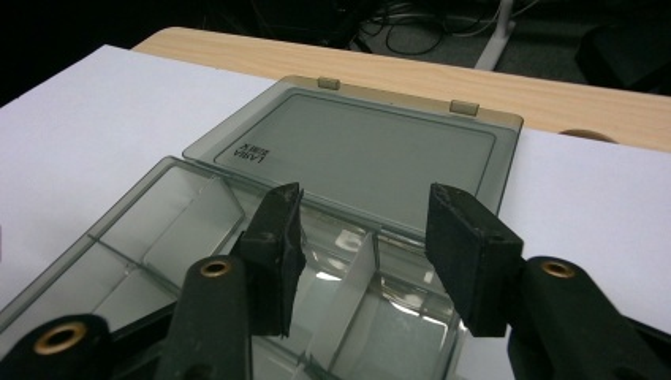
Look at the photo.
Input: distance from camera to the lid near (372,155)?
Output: Approx. 0.243 m.
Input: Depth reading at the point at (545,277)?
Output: Approx. 0.064 m.
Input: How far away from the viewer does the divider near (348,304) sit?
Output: Approx. 0.163 m.
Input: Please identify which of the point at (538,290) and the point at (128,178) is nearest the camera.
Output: The point at (538,290).
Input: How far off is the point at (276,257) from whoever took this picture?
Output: Approx. 0.075 m.
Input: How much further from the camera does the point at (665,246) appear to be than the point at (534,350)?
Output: Approx. 0.115 m.
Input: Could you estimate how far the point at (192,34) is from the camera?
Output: Approx. 0.479 m.
